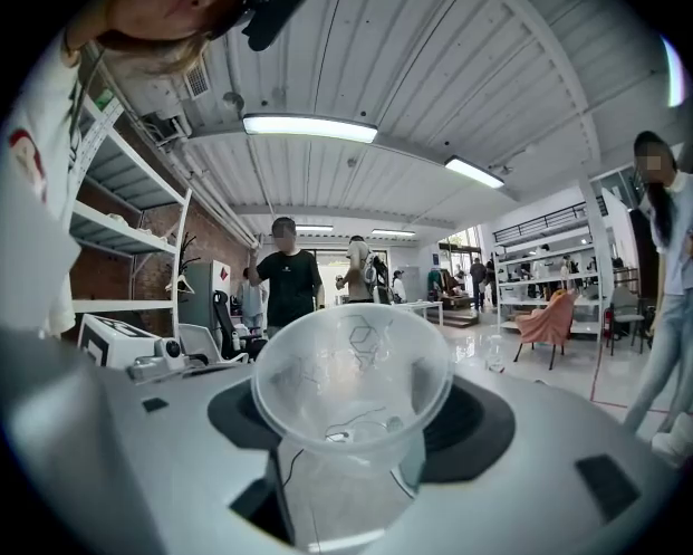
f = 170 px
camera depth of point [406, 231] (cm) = 414.6
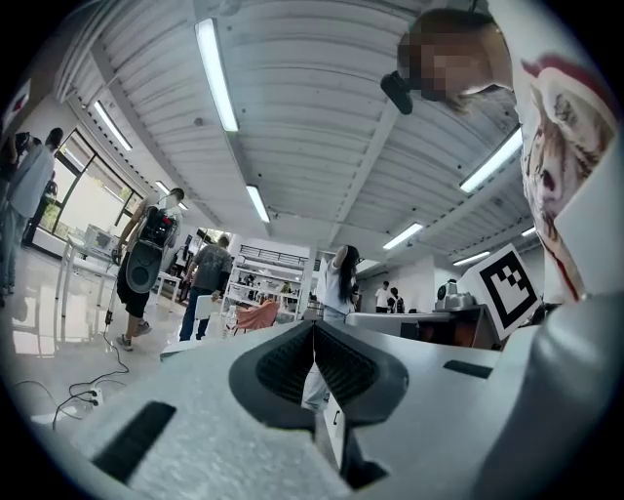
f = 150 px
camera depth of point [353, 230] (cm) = 374.5
